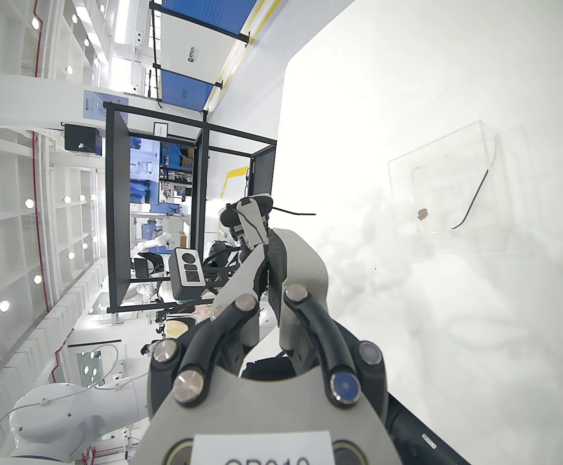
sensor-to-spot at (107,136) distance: 71.1cm.
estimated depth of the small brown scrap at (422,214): 25.2cm.
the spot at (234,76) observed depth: 319.3cm.
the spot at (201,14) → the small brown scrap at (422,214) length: 321.4cm.
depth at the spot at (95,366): 380.1cm.
